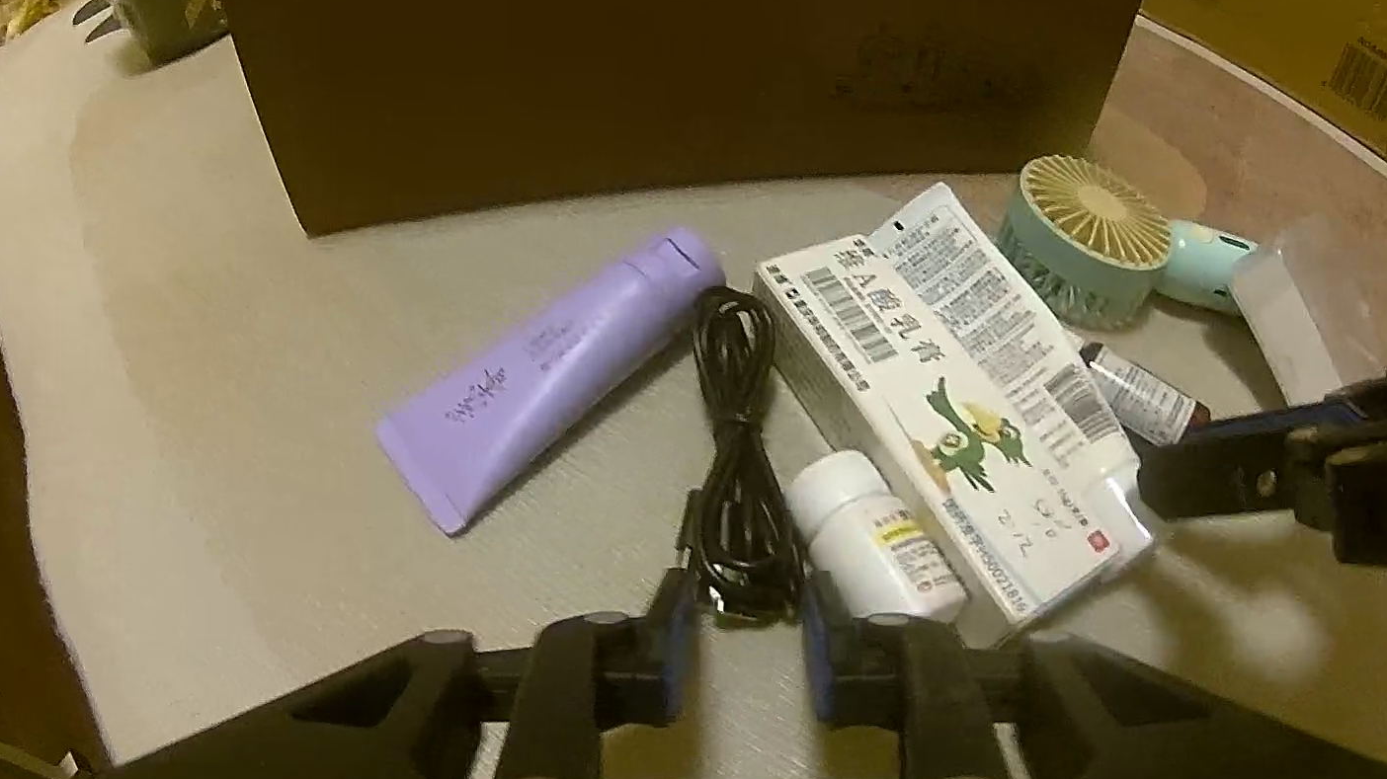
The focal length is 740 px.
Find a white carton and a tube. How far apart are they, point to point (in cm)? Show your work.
White carton: pixel (873, 366), depth ≈ 19.5 cm
Tube: pixel (462, 437), depth ≈ 19.3 cm
Offset across the image ≈ 11.4 cm
Depth offset = 19.5 - 19.3 = 0.2 cm
Straight-line distance = √(offset across the image² + depth offset²) = √(11.4² + 0.2²) = 11.4 cm
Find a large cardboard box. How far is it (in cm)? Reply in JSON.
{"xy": [621, 1], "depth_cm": 21.0}
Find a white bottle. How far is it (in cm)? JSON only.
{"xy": [884, 567], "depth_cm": 16.1}
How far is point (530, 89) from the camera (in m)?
0.229
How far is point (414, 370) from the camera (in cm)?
21.9
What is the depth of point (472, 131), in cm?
23.7
